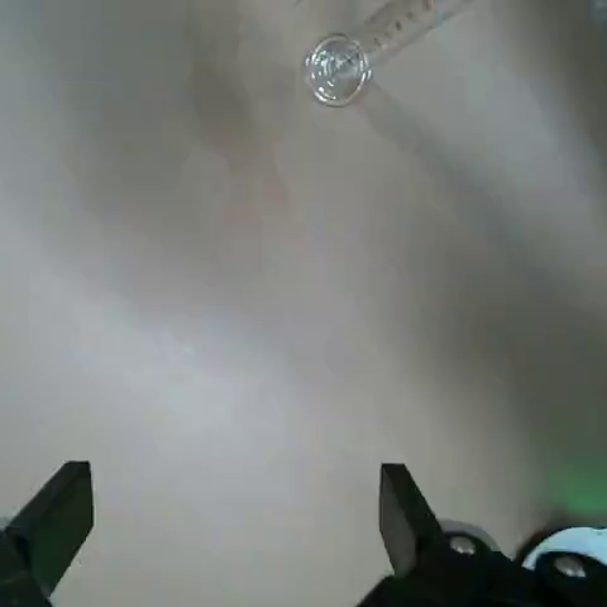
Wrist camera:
What's the camera's distance to the measuring tube at 340,63?
About 17.2 in.

Give the horizontal offset in the image from the fingertips to the measuring tube at 340,63.
Right 2.8 in.

For the gripper to line up with the measuring tube at 340,63, what vertical move in the gripper frame is needed?
Up 9.2 in.

